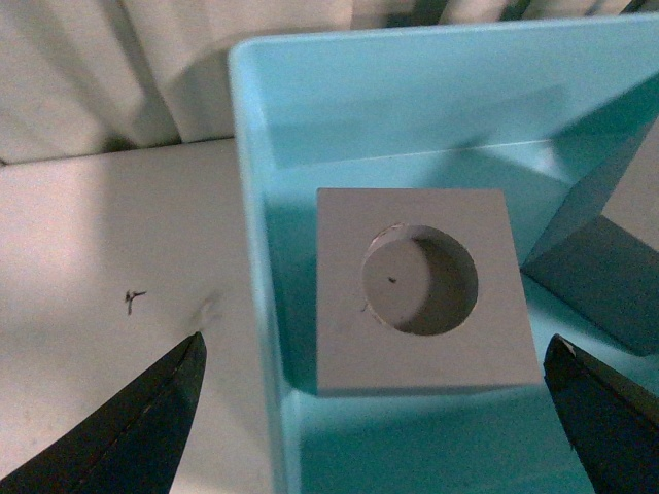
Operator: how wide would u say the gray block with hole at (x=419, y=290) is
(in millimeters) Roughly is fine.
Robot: roughly 88 mm
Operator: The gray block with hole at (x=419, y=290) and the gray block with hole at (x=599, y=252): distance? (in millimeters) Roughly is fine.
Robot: roughly 108 mm
